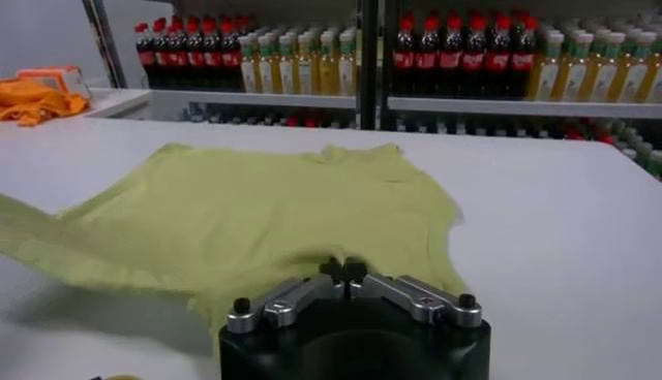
1. Which has the larger distance to the camera, the spot at pixel [334, 69] or the shirt at [259, 217]? Answer in a sentence.
Checking the spot at pixel [334, 69] against the shirt at [259, 217], the farther from the camera turns out to be the spot at pixel [334, 69].
2. need distance the spot at pixel [151, 49] to the shirt at [259, 217]
Reply in plain English.
Straight-line distance, the spot at pixel [151, 49] to the shirt at [259, 217]: 1.170 meters.
3. Compute the depth of the spot at pixel [153, 48] in camera coordinates. Answer in a sentence.
The camera is separated from the spot at pixel [153, 48] by 1.281 meters.
4. I want to know how far the spot at pixel [167, 182] is from the camera. Use a full sentence.
The camera's distance to the spot at pixel [167, 182] comes out to 0.549 meters.
5. For the spot at pixel [410, 202] and the spot at pixel [636, 27], which is farther from the camera? Answer in a sentence.
Between the spot at pixel [410, 202] and the spot at pixel [636, 27], the more distant from the lens is the spot at pixel [636, 27].
